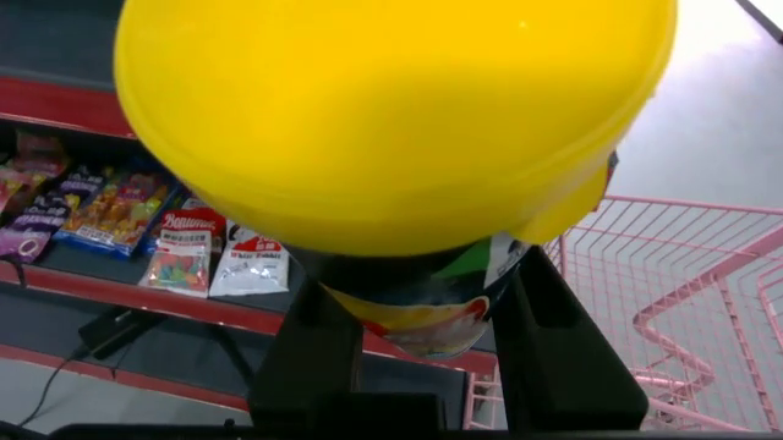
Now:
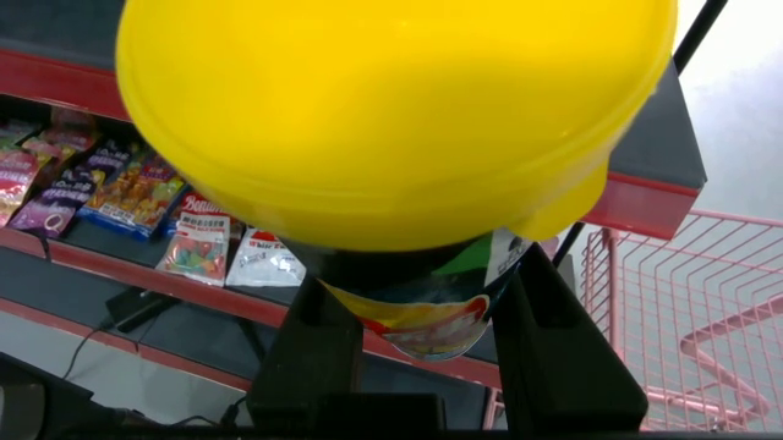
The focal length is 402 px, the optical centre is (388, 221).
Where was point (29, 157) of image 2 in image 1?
[1, 184]
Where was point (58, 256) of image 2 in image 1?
[33, 280]
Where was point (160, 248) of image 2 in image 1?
[142, 265]
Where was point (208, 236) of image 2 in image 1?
[190, 250]
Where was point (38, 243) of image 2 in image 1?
[12, 269]
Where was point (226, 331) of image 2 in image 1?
[207, 349]
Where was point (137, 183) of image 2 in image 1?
[114, 205]
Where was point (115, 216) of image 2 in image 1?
[93, 238]
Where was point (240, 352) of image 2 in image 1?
[222, 368]
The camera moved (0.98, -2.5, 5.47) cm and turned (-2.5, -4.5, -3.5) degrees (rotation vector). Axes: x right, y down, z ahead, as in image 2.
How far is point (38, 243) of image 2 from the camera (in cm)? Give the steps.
Match in image 1: (12, 269)
Lens distortion: small
With the camera's turn undone = (12, 269) rotated by (2.5, 4.5, 3.5) degrees = (67, 228)
Disparity in x = 67 - 38 = 29 px
Pixels from centre = 67 - 388 = -321 px
Depth = (focal length × move right - pixels from centre × move ahead) / disparity = (402 × 0.98 - (-321) × 5.47) / 29 = (393.96 - (-1755.87)) / 29 = 2149.83 / 29 = 74.1 cm
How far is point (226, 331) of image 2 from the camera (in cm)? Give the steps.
Match in image 1: (207, 349)
Lens distortion: small
With the camera's turn undone = (207, 349) rotated by (2.5, 4.5, 3.5) degrees = (239, 316)
Disparity in y = 316 - 331 = -15 px
Pixels from centre = 316 - 221 = 95 px
Depth = (focal length × move down - pixels from centre × move ahead) / disparity = (402 × (-2.5) - 95 × 5.47) / (-15) = (-1005 - 519.65) / (-15) = -1524.65 / (-15) = 101.6 cm
